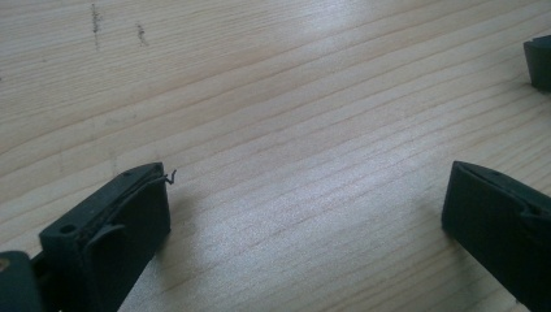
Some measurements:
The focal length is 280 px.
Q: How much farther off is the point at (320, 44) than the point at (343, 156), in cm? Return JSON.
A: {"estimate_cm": 2.4}
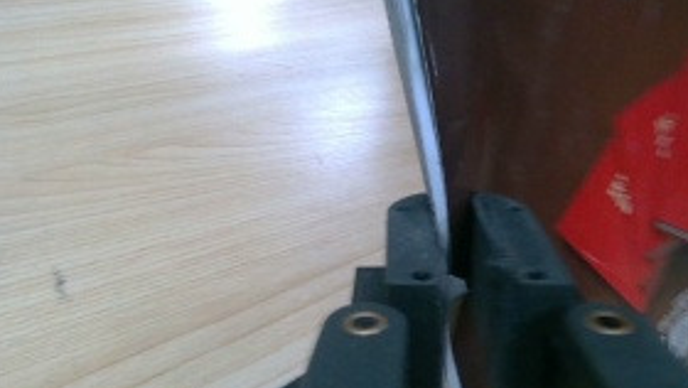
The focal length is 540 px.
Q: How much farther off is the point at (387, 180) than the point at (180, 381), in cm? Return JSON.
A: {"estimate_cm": 8.6}
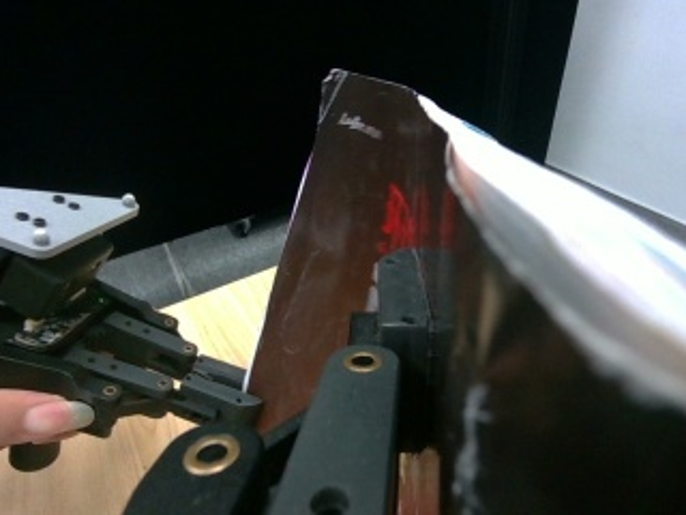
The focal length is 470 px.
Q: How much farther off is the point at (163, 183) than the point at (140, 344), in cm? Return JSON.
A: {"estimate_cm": 110.7}
